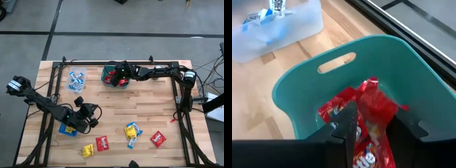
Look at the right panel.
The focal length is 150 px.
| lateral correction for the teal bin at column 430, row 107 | right |
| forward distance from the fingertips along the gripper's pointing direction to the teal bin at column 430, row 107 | 4.6 cm |
